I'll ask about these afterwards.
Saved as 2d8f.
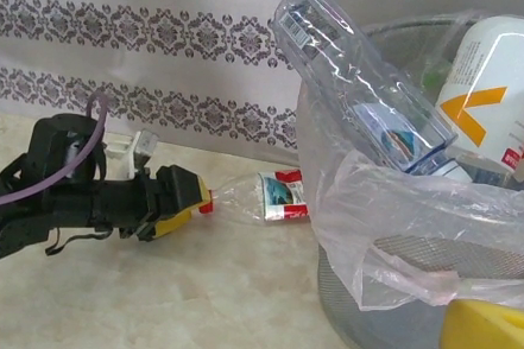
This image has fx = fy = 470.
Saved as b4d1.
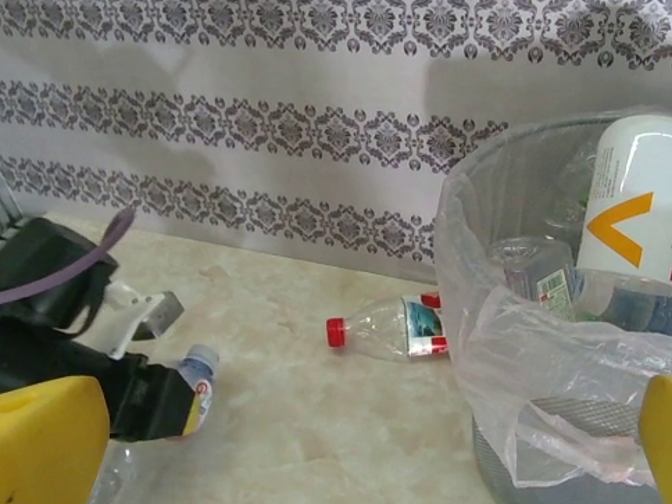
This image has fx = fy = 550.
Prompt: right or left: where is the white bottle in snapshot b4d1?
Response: Right

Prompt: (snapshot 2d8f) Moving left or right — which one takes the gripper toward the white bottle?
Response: Right

